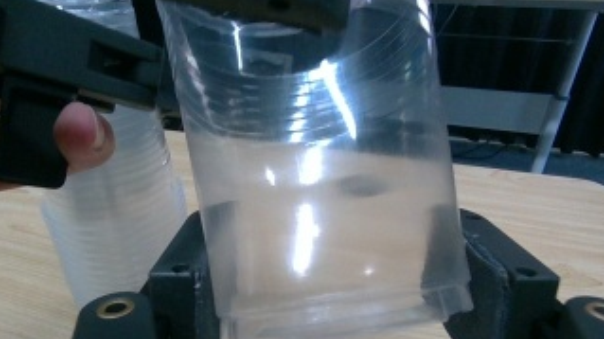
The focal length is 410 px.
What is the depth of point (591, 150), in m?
1.915
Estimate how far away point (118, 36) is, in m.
0.114
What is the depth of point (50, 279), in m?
0.296
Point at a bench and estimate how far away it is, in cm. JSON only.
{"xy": [601, 237], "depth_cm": 34.5}
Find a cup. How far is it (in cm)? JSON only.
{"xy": [317, 180], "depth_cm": 7.8}
